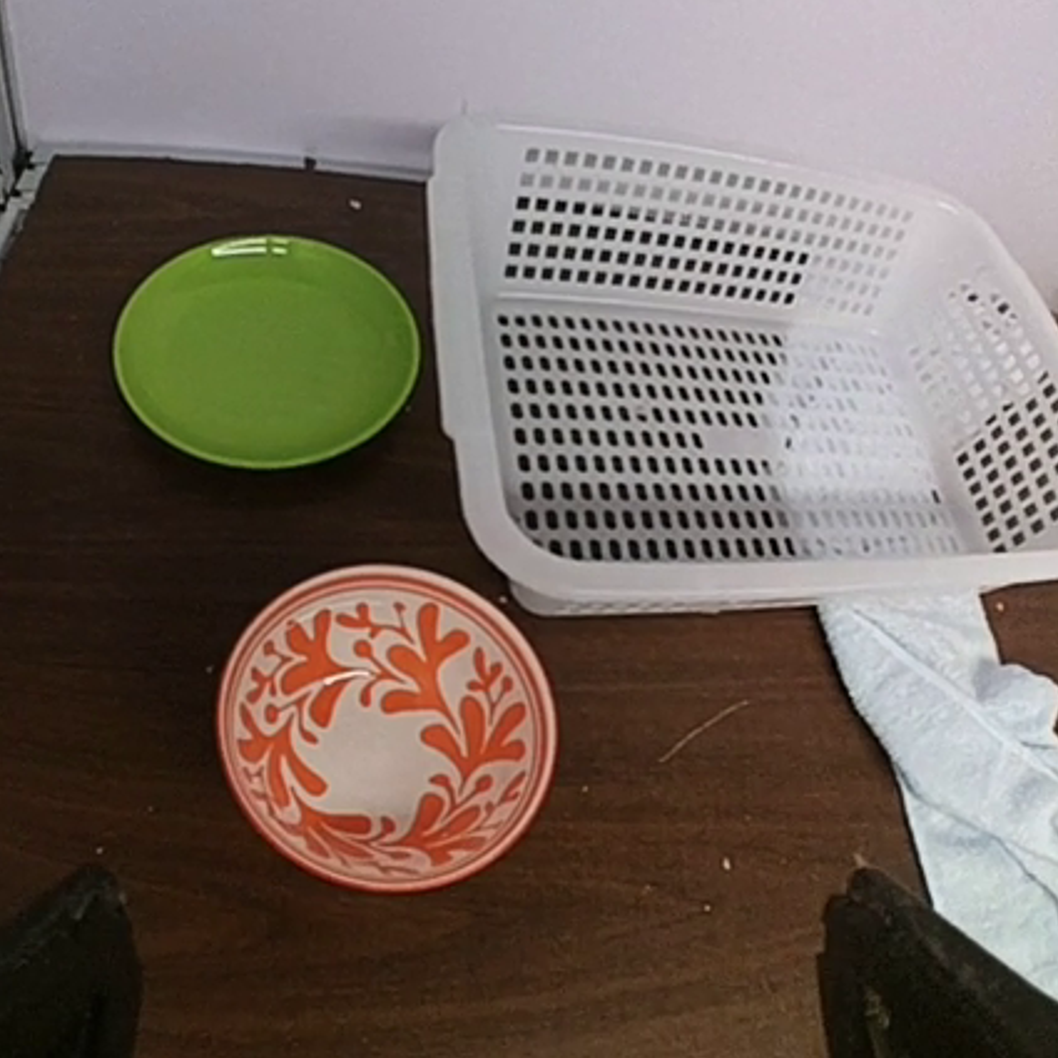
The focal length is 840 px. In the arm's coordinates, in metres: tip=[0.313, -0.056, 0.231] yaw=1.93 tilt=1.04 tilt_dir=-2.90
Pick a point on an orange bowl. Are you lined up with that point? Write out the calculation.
Orange bowl: pixel (387, 715)
Where the gripper would land, going straight down: (354, 976)
Error right in the picture: about 0.006 m
Error up in the picture: about 0.100 m
Picture right, in the arm's axes = (cos(yaw), sin(yaw)) = (cos(1.93), sin(1.93)) = (-0.352, 0.936)
Picture up, in the arm's axes = (-sin(yaw), cos(yaw)) = (-0.936, -0.352)
Move = error right * picture right + error up * picture up = 0.006 * (-0.352, 0.936) + 0.100 * (-0.936, -0.352) = (-0.096, -0.030) m
New position = tip + move = (0.313, -0.056) + (-0.096, -0.030) = (0.217, -0.086) m
Distance to move = sqrt((-0.096)^2 + (-0.030)^2) = 0.101 m
Lined up (within 0.02 m)? 0.101 >= 0.02, so no
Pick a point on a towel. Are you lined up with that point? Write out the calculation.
Towel: pixel (1024, 867)
Where the gripper would land, going straight down: (354, 976)
Error right in the picture: about 0.324 m
Error up in the picture: about 0.028 m
Picture right, in the arm's axes = (cos(yaw), sin(yaw)) = (cos(1.93), sin(1.93)) = (-0.352, 0.936)
Picture up, in the arm's axes = (-sin(yaw), cos(yaw)) = (-0.936, -0.352)
Move = error right * picture right + error up * picture up = 0.324 * (-0.352, 0.936) + 0.028 * (-0.936, -0.352) = (-0.140, 0.293) m
New position = tip + move = (0.313, -0.056) + (-0.140, 0.293) = (0.173, 0.237) m
Distance to move = sqrt((-0.140)^2 + 0.293^2) = 0.325 m
Lined up (within 0.02 m)? 0.325 >= 0.02, so no
